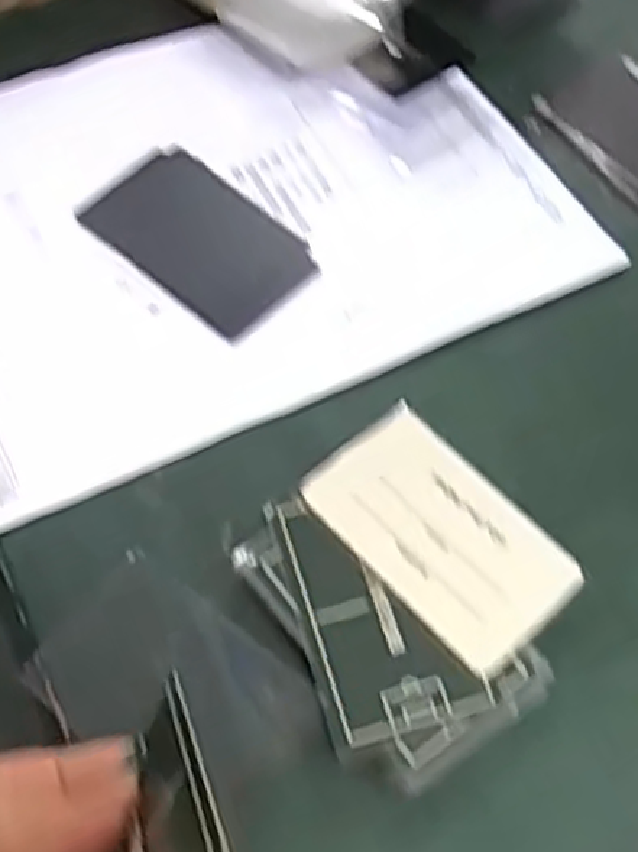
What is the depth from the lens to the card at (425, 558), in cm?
34.4
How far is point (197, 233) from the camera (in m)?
0.43
